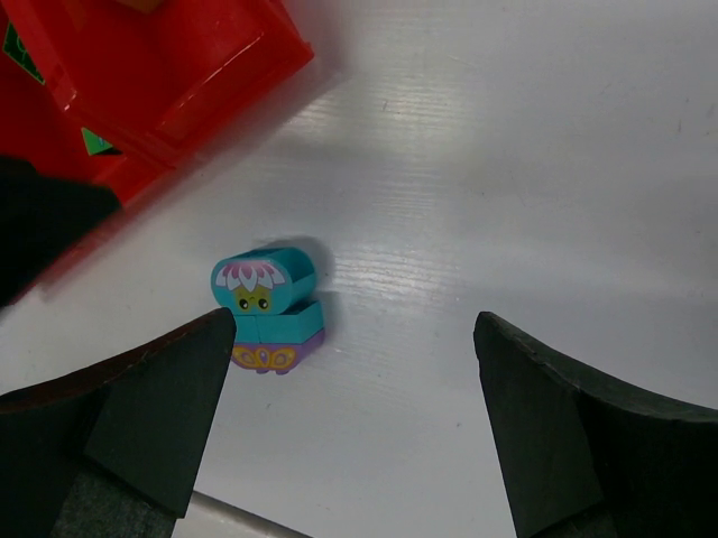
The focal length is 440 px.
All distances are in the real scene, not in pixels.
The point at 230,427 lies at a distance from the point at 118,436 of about 11.7 inches.
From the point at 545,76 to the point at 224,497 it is 15.7 inches.
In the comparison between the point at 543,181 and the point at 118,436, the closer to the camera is the point at 118,436.
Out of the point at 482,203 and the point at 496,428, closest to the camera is the point at 496,428.
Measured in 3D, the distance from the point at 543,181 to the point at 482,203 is 1.3 inches.
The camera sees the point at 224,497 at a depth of 14.9 inches.
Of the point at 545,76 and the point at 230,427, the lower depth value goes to the point at 545,76.
